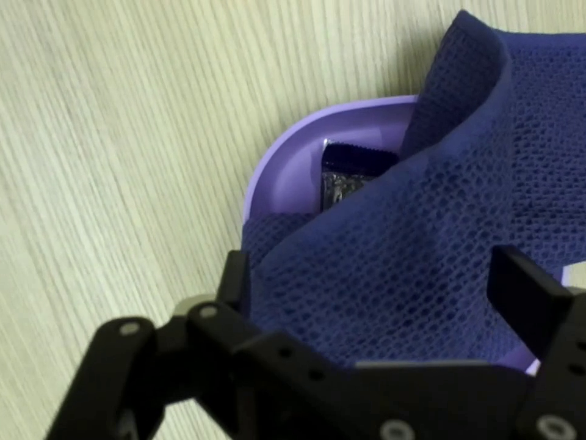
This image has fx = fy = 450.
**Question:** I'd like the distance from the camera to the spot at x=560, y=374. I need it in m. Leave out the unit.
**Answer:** 0.082

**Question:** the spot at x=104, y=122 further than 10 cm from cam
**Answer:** yes

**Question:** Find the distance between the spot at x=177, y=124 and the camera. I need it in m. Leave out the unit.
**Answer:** 0.247

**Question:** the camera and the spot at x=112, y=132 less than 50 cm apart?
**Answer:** yes

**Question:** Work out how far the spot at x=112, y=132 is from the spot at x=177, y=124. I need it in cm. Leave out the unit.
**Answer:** 3.6

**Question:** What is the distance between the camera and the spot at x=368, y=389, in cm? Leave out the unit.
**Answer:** 7.9

